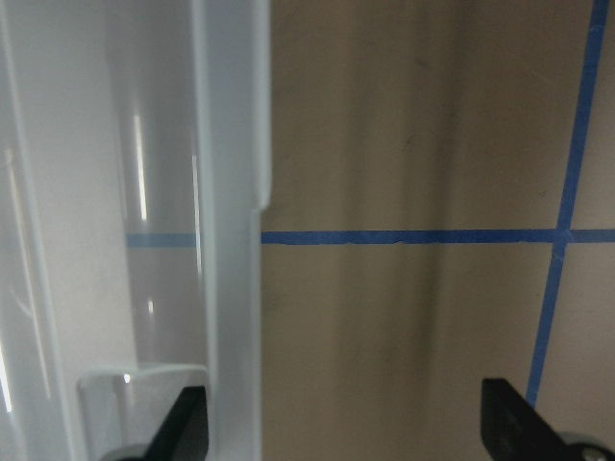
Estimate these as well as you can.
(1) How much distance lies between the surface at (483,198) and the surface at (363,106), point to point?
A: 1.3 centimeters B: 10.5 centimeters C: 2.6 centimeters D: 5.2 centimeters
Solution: B
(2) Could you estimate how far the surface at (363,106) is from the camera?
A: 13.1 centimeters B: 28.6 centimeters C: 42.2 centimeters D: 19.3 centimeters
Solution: B
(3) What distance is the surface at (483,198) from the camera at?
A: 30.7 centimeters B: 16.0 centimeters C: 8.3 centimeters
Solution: A
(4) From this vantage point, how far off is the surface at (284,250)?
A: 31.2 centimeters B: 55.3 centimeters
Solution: A
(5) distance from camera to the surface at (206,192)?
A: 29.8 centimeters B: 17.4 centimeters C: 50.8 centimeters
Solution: A
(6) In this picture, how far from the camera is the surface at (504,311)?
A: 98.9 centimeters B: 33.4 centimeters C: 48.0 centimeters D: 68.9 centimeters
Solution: B
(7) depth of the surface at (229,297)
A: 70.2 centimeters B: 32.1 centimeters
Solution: B
